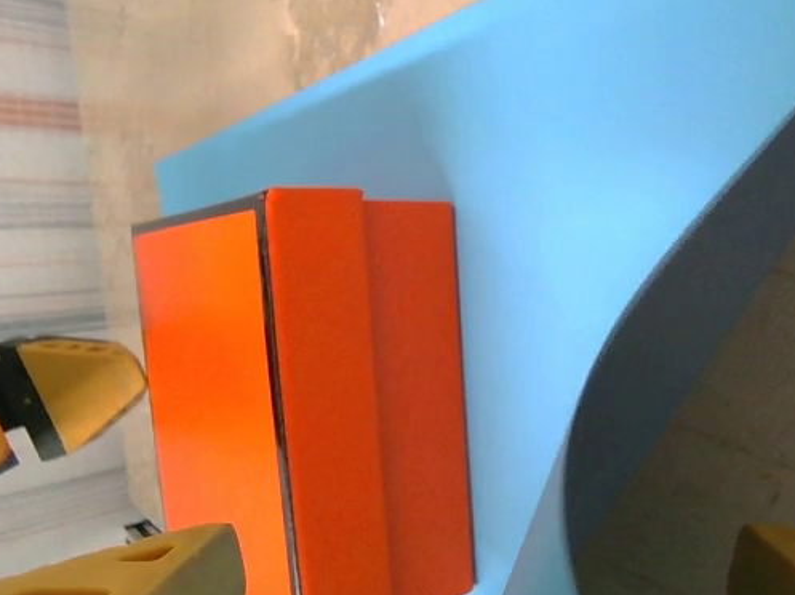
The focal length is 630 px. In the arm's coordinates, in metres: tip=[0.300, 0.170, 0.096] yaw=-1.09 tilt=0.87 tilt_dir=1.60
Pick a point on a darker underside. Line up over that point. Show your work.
Darker underside: pixel (679, 347)
Spot straight below the gripper: (750, 435)
Error right in the image ≈ -0.017 m
Error up in the image ≈ 0.019 m
Image right, in the arm's axes = (cos(yaw), sin(yaw)) = (cos(-1.09), sin(-1.09)) = (0.462, -0.887)
Image up, in the arm's axes = (-sin(yaw), cos(yaw)) = (0.887, 0.462)
Move = error right * image right + error up * image up = -0.017 * (0.462, -0.887) + 0.019 * (0.887, 0.462) = (0.009, 0.024) m
New position = tip + move = (0.300, 0.170) + (0.009, 0.024) = (0.309, 0.194) m
Distance to move = sqrt(0.009^2 + 0.024^2) = 0.026 m
Already lined up (within 0.02 m)? 0.026 >= 0.02, so no
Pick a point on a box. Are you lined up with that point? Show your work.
Box: pixel (343, 426)
Spot straight below the gripper: (750, 435)
Error right in the image ≈ -0.103 m
Error up in the image ≈ -0.009 m
Image right, in the arm's axes = (cos(yaw), sin(yaw)) = (cos(-1.09), sin(-1.09)) = (0.462, -0.887)
Image up, in the arm's axes = (-sin(yaw), cos(yaw)) = (0.887, 0.462)
Move = error right * image right + error up * image up = -0.103 * (0.462, -0.887) + (-0.009) * (0.887, 0.462) = (-0.056, 0.087) m
New position = tip + move = (0.300, 0.170) + (-0.056, 0.087) = (0.244, 0.257) m
Distance to move = sqrt((-0.056)^2 + 0.087^2) = 0.103 m
Lined up (within 0.02 m)? 0.103 >= 0.02, so no
